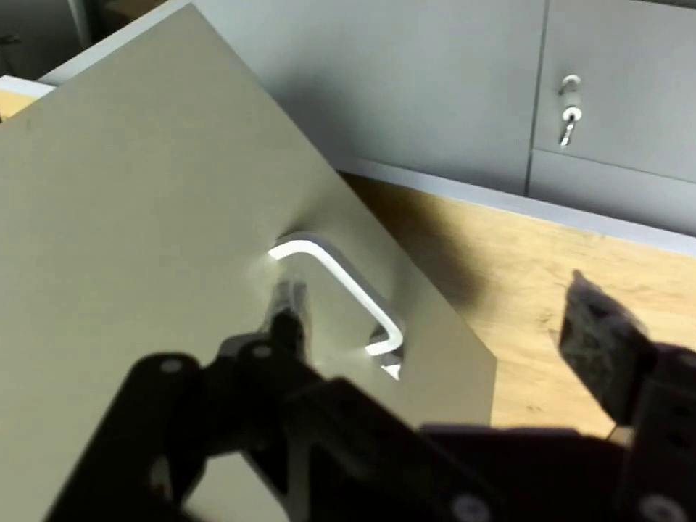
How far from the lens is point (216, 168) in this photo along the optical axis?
0.286 metres

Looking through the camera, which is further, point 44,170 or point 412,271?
point 412,271

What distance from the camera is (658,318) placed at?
53.7 centimetres

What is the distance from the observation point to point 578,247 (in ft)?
1.667

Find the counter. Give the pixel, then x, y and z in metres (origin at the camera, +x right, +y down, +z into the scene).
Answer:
(692, 305), at (0.322, 0.042, 0.515)

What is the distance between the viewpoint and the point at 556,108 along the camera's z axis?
0.682 m

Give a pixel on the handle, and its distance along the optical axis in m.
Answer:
(354,288), 0.297 m

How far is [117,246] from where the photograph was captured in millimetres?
235

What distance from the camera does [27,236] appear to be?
0.209 metres

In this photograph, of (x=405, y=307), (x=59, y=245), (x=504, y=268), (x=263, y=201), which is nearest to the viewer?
(x=59, y=245)

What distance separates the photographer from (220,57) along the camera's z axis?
1.008 feet

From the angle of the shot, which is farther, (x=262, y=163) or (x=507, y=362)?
(x=507, y=362)

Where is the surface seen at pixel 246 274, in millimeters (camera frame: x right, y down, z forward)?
(-54, 7, 283)

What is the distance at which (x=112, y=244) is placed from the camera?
0.766 feet

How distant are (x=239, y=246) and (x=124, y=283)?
0.223ft

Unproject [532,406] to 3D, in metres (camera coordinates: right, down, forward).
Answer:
(0.233, 0.185, 0.685)

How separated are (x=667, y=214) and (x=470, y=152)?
0.211m

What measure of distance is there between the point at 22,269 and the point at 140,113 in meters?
0.098

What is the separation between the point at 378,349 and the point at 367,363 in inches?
0.44
